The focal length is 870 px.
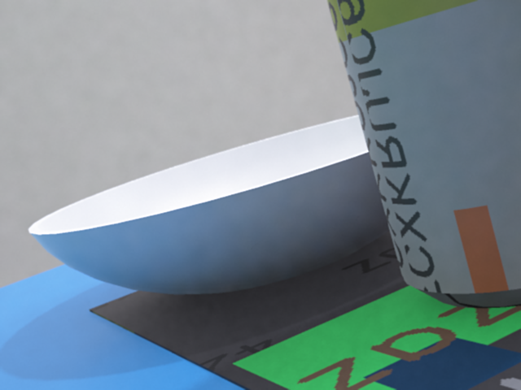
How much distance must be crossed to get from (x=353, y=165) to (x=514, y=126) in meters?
0.064

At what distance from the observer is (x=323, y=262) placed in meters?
0.275

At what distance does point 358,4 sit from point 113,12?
2.960m

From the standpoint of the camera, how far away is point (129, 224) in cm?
24.3

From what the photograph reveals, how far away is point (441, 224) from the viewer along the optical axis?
194 mm

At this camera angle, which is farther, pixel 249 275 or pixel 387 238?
pixel 387 238

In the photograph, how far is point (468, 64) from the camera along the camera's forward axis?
7.13 inches

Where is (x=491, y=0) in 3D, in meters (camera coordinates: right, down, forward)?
(0.047, -0.040, 0.177)

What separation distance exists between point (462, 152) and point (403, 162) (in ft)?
0.052

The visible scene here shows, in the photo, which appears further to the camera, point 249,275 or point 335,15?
point 249,275

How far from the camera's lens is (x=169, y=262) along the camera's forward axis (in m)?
0.251

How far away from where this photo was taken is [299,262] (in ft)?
0.864

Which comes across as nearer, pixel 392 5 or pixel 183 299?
pixel 392 5

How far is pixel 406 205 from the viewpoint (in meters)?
0.201

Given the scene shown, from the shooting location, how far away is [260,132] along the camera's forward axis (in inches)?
122.11

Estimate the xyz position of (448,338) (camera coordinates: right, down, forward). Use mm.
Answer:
(41, 31, 188)

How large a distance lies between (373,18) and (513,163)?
0.144 feet
